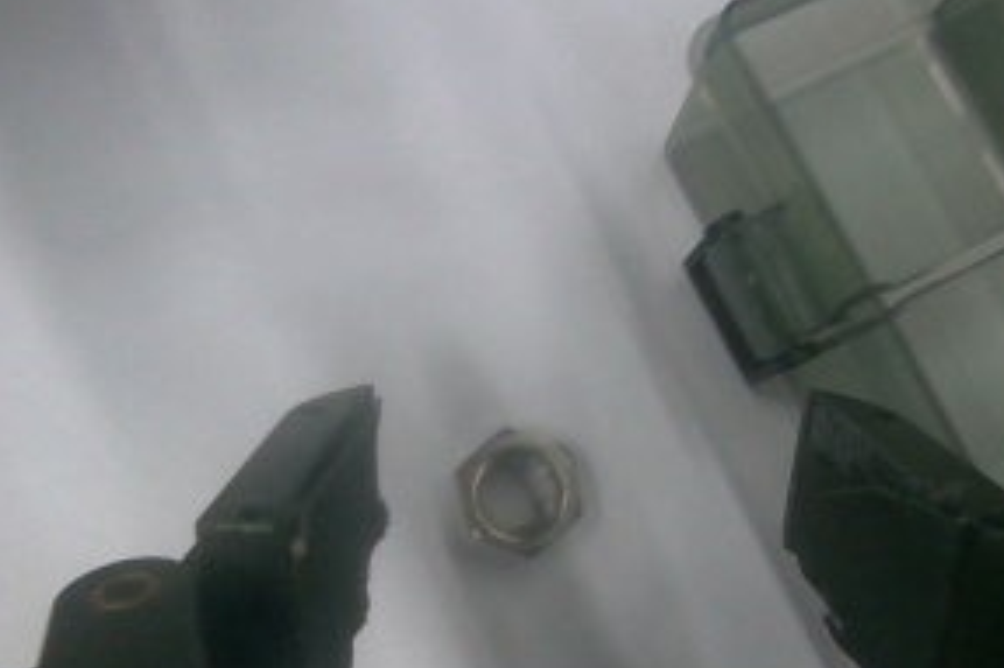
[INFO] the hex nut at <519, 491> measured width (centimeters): 1.9
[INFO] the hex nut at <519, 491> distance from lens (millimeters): 130
